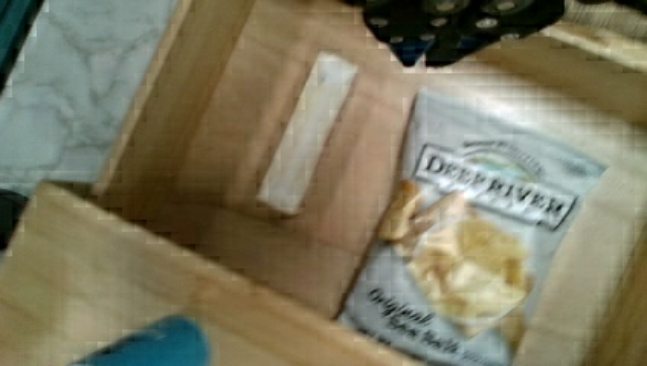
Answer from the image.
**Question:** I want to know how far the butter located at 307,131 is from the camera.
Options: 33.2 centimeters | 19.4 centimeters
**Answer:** 33.2 centimeters

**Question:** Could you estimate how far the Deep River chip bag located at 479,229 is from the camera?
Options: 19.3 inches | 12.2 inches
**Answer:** 12.2 inches

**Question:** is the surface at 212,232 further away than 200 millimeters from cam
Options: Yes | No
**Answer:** Yes

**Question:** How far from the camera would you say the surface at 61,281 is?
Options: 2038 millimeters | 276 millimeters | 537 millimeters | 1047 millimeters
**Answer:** 276 millimeters

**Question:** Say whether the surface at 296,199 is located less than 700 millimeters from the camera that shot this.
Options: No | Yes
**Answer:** Yes

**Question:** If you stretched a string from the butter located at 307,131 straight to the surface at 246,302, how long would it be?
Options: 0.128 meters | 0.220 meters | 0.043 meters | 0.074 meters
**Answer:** 0.128 meters

